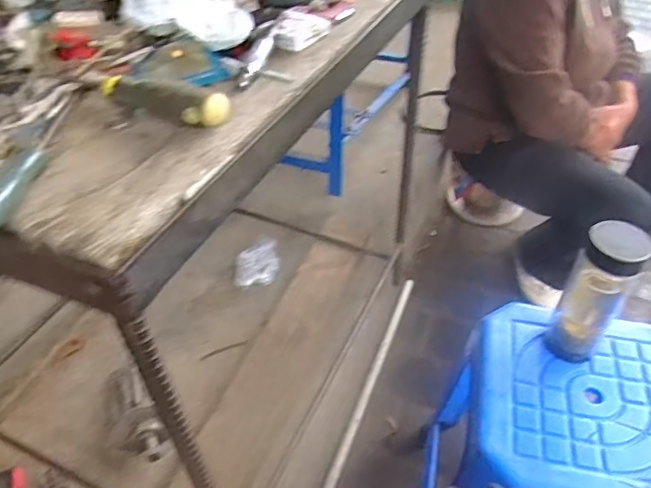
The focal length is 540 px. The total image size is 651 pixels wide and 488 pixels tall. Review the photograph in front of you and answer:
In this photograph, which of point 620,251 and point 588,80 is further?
point 588,80

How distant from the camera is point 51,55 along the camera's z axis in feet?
1.695

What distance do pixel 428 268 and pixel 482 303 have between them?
176mm

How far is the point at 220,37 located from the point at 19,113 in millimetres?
184

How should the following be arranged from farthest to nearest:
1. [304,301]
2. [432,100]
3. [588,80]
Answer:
[432,100] > [588,80] > [304,301]

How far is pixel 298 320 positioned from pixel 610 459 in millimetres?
572

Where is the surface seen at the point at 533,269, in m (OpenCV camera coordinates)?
(0.545, 0.066, 1.387)

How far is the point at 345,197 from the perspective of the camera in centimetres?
140.1

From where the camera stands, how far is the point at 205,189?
0.383 m

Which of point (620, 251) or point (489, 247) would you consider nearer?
point (620, 251)

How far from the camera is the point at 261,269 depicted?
116.6 centimetres

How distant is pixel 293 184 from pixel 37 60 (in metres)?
0.903

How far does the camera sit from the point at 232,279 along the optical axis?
3.844ft

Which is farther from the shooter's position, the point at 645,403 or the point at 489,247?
the point at 489,247

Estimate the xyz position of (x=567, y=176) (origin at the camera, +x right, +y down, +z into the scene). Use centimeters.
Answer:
(52.4, -14.7, 114.4)

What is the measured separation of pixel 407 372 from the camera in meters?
1.207

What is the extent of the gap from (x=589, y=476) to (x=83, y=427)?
80.5 cm

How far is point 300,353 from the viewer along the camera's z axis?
3.157ft

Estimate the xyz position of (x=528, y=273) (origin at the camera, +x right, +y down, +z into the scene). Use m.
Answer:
(0.537, 0.078, 1.399)

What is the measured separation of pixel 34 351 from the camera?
3.276 ft

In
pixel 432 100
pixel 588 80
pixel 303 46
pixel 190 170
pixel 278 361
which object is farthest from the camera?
pixel 432 100

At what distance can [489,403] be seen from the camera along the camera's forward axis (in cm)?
66.2

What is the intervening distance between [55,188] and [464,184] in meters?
1.308
